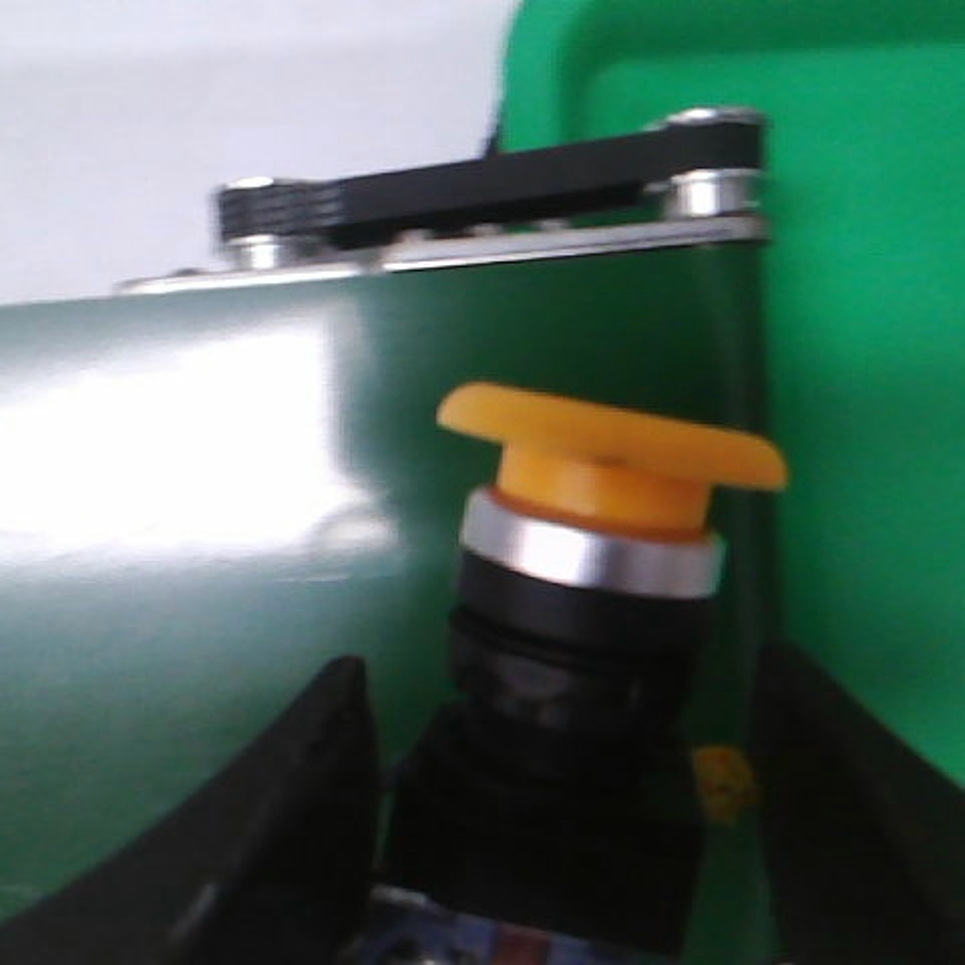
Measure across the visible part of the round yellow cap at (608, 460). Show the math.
Physical span ≈ 1.3 cm
Edges: (596, 527), (619, 409)
Span in pixels = √((619 - 596)² + (527 - 409)²) = 120 px
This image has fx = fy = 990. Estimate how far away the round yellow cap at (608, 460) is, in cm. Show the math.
Distance = focal length · physical span / span in pixels = 990 · 1.3 / 120 = 10.7 cm
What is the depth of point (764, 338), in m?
0.21
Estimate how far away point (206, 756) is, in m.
0.19
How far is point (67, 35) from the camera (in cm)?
26.0
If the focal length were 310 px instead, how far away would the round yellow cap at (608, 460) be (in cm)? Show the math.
Distance = focal length · physical span / span in pixels = 310 · 1.3 / 120 = 3.4 cm
